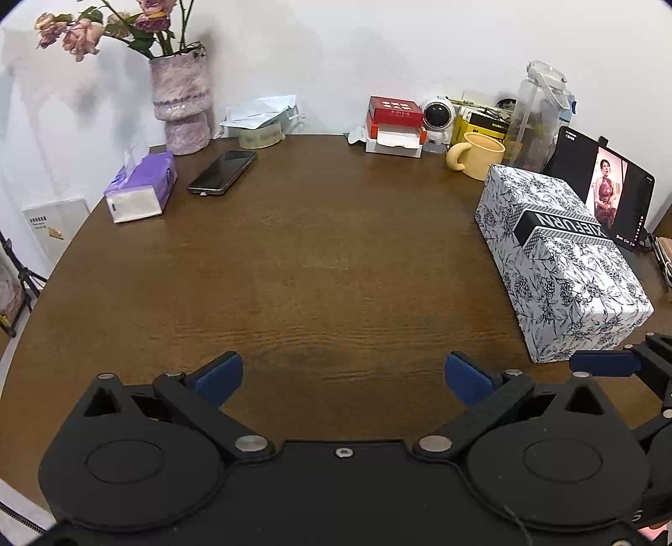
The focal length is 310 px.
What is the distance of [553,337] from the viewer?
0.266 m

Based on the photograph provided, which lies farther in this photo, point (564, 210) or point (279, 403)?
point (564, 210)

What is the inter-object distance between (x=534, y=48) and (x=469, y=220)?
0.517 meters

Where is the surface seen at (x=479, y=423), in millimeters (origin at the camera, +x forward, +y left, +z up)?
(65, -33, -36)

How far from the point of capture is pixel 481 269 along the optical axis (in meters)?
0.397

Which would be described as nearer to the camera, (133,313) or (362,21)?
(133,313)

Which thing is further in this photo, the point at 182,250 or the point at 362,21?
the point at 362,21

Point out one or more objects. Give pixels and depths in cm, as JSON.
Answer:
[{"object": "purple tissue pack", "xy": [141, 189], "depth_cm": 38.8}, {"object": "tabletop", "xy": [319, 261], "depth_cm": 38.7}, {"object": "patterned box", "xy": [563, 261], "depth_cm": 26.8}, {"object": "phone", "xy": [223, 171], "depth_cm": 50.9}]

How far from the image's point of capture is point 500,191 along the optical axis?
385mm

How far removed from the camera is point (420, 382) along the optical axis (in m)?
0.284

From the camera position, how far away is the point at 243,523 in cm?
3.7

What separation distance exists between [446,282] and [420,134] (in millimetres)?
359

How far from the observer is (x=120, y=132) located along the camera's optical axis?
60.1 centimetres

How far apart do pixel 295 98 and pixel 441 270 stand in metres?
0.502

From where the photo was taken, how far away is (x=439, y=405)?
0.881 feet

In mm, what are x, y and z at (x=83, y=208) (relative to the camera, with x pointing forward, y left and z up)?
(739, 842, 218)

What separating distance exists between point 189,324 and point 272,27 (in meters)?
0.592

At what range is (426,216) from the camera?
1.533ft
